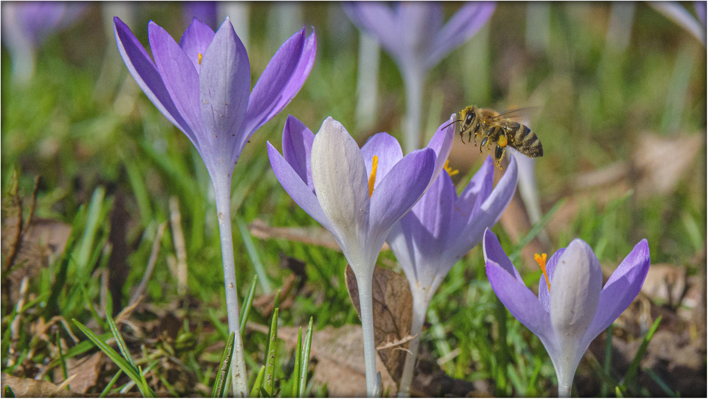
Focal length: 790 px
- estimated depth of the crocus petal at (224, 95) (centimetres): 11.6
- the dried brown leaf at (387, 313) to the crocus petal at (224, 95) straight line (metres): 0.046
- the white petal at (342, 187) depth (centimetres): 11.1
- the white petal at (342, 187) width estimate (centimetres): 0.8
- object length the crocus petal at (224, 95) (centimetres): 2.2
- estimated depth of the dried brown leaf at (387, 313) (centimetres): 13.3
